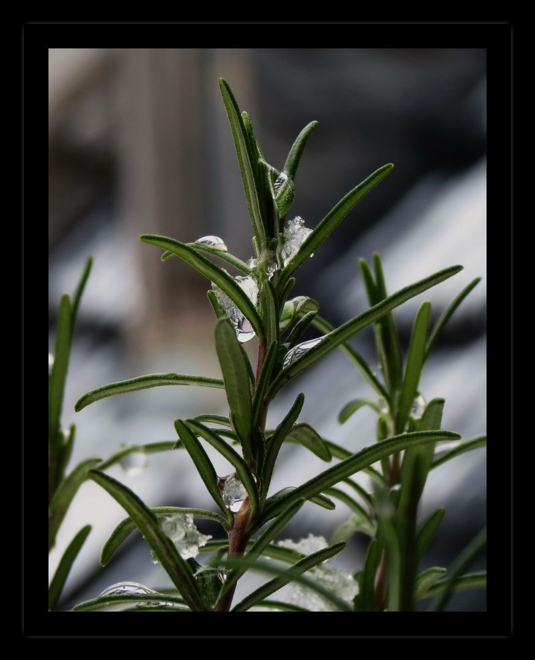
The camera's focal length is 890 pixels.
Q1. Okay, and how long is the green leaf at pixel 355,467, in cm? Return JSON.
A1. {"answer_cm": 2.5}

